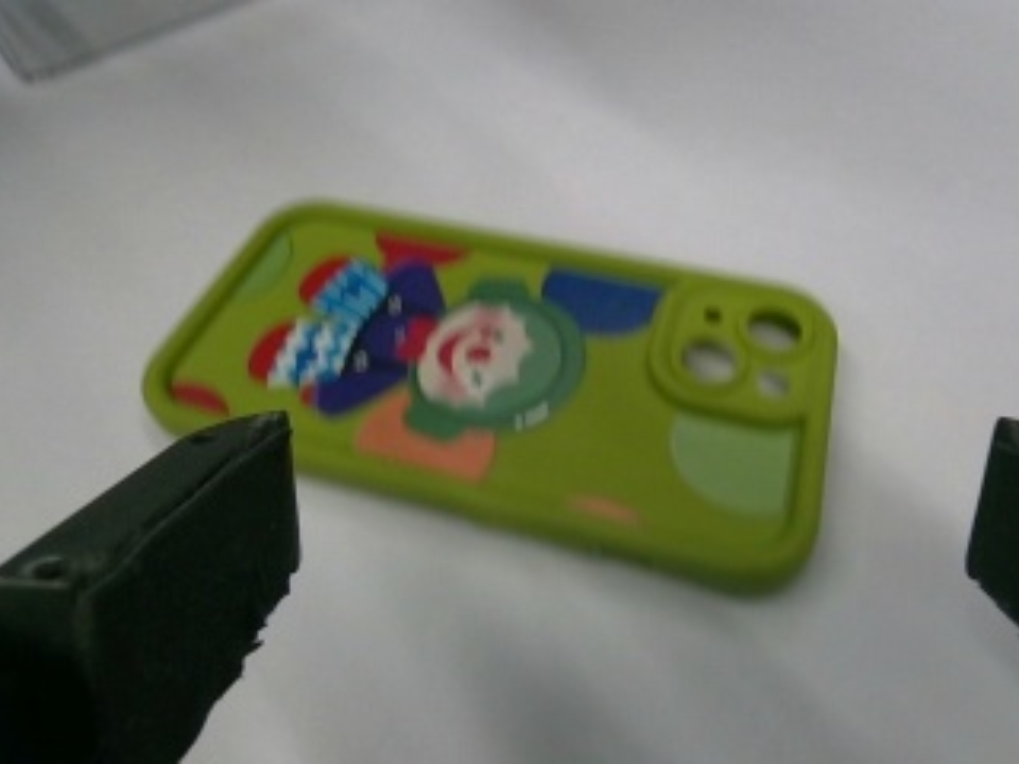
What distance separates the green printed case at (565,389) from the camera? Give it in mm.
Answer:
around 152 millimetres
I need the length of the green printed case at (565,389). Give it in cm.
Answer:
around 14.9 centimetres
